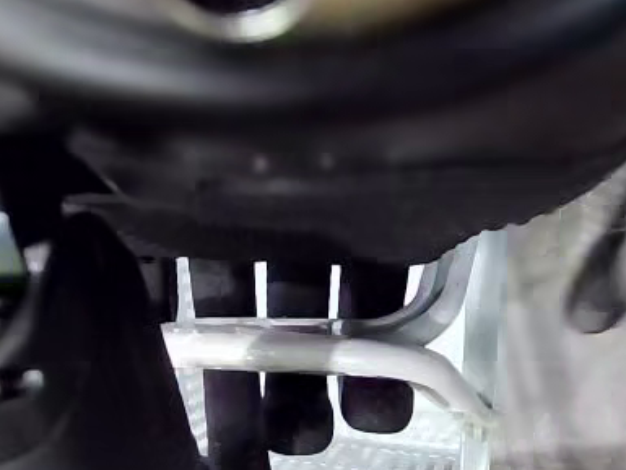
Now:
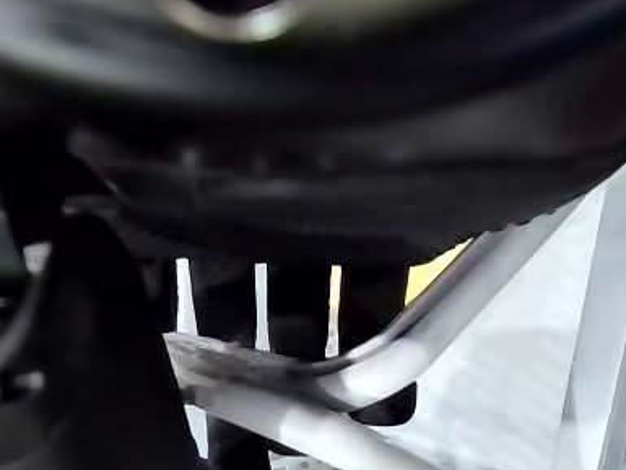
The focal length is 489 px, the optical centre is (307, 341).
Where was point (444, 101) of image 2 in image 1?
on the gripper
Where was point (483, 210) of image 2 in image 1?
on the gripper
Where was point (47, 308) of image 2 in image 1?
on the gripper
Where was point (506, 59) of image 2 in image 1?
on the gripper
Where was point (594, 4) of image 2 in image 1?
on the gripper
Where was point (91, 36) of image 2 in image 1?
on the gripper
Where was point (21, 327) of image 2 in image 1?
on the gripper
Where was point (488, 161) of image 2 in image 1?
on the gripper
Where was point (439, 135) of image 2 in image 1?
on the gripper
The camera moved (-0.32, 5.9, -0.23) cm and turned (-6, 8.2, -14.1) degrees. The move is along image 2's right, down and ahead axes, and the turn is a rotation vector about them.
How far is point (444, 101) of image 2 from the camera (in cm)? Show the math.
Match in image 1: it moves with the camera, so can't triangulate
Depth by eye ~ 4.4 cm
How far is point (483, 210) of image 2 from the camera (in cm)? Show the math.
Match in image 1: it moves with the camera, so can't triangulate
Depth by eye ~ 5.8 cm
